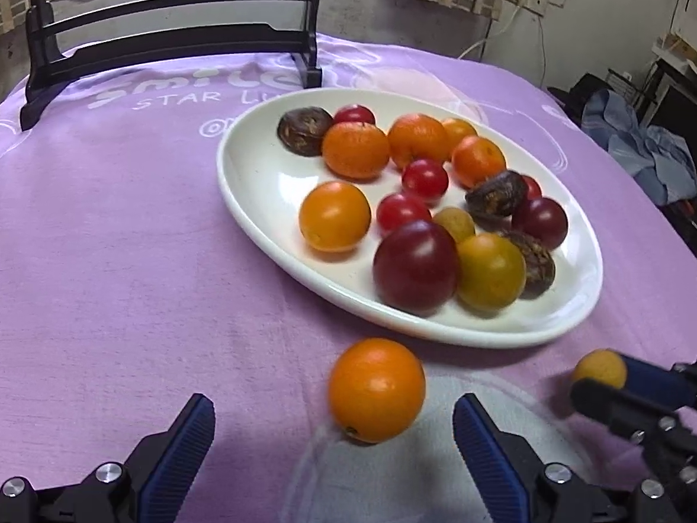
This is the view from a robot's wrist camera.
Operator: Hit the small yellow fruit at column 598, row 368 from its right side, as seen in the image: would it move toward the picture's middle?
Robot: Yes
Operator: Suppose someone pokes the small yellow fruit at column 598, row 368 so it slides left in the picture; does it go away from the centre or toward the centre of the frame?
Robot: Toward the centre
